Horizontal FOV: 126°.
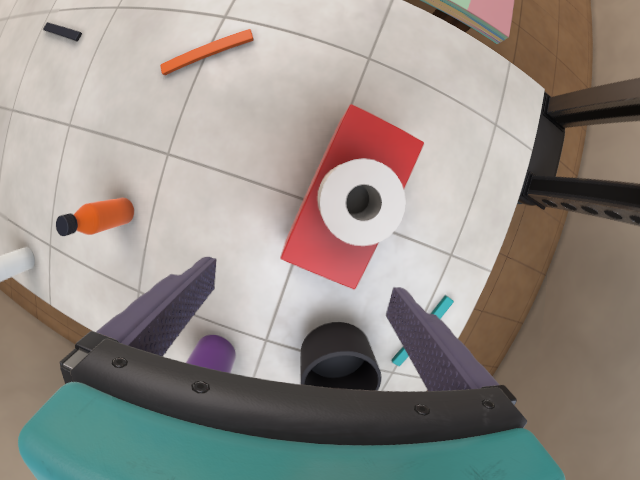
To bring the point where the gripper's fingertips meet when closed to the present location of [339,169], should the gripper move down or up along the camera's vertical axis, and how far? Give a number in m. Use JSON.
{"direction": "up", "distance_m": 0.095}

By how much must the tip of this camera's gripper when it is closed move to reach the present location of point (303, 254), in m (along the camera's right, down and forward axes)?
(-0.006, -0.020, 0.100)

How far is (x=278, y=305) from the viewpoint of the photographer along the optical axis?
412 mm

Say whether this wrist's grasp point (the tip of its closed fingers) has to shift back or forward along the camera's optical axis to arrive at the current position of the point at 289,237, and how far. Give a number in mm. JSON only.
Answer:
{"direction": "forward", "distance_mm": 96}

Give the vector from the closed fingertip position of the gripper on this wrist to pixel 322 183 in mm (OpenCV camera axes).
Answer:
(14, -87, 59)

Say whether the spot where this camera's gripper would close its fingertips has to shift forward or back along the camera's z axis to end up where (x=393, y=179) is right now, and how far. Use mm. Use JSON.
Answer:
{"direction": "forward", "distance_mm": 39}

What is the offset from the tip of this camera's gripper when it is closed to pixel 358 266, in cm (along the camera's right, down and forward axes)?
(5.3, -0.7, 10.6)

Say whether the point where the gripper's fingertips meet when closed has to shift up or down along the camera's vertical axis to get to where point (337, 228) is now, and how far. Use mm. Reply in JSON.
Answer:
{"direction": "up", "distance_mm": 45}

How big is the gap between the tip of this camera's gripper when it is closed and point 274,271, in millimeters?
203

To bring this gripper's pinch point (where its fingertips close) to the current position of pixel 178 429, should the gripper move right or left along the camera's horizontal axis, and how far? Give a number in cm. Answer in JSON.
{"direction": "left", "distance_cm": 1.7}

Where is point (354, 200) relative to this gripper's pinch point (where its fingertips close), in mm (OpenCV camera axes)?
(47, -76, 91)

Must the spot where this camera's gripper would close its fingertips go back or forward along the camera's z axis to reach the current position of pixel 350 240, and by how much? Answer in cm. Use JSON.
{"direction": "forward", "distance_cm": 4.8}

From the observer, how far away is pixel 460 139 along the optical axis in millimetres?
375

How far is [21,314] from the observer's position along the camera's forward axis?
109.3 centimetres

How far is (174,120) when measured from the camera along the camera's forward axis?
0.349m

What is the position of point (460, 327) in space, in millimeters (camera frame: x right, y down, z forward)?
(239, 149, 439)

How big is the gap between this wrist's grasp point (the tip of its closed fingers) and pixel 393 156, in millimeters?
173

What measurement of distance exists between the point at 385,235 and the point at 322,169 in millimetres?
94

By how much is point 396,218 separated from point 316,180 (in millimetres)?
91

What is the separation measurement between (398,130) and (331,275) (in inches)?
6.73
